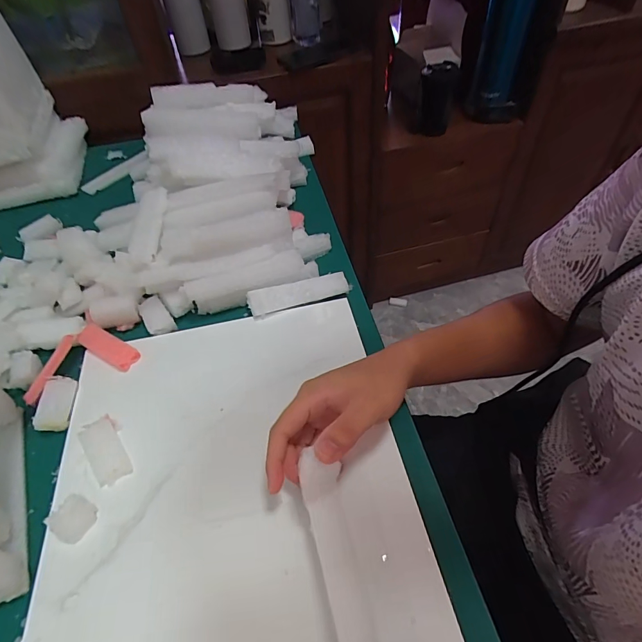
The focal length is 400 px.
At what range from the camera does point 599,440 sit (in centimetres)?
31.3

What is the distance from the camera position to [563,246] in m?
0.34

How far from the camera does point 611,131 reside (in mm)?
1022

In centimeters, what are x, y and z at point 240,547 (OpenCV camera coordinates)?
(-6.2, 17.5, 30.7)

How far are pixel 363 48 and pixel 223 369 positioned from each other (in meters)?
0.73

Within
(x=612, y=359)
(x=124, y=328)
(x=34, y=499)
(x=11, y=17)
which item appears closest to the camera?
(x=612, y=359)

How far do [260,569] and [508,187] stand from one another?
113.5 cm

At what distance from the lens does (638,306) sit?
0.24 meters

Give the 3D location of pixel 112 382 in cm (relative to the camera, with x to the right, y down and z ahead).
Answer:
(-21.5, 6.3, 40.8)

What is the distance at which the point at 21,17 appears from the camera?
658mm

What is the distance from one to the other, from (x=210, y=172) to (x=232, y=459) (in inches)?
13.57

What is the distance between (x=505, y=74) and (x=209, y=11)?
66.1 cm

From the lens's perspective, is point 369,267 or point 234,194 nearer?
point 234,194

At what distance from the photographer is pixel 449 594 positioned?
285 millimetres

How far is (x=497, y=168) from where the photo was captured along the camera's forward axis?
1.03 meters

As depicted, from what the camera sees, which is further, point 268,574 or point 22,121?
point 22,121

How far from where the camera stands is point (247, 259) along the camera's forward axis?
461mm

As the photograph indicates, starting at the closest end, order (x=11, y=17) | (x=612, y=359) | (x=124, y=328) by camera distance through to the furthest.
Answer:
(x=612, y=359), (x=124, y=328), (x=11, y=17)

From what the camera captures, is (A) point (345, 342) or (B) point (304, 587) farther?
(A) point (345, 342)

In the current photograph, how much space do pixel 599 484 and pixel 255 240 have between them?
0.40 metres

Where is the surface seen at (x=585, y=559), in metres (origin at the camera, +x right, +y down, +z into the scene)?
(0.191, 0.172, 0.286)

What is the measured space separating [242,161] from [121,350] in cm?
27.4

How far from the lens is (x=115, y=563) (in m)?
0.30
